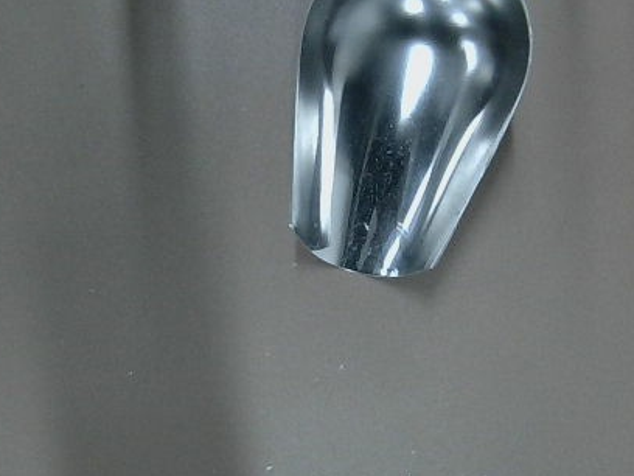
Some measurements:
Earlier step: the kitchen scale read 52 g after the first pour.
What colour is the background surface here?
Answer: Greyish brown
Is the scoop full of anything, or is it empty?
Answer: Empty, apart from small specks
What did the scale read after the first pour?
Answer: The scale read 52 g after the first pour.
What's the z-distance of the metal scoop at (407, 112) from the camera, in inches?
Answer: 12.4 inches
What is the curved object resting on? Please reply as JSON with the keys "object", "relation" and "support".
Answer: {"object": "shiny metal scoop", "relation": "on", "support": "plain flat surface"}
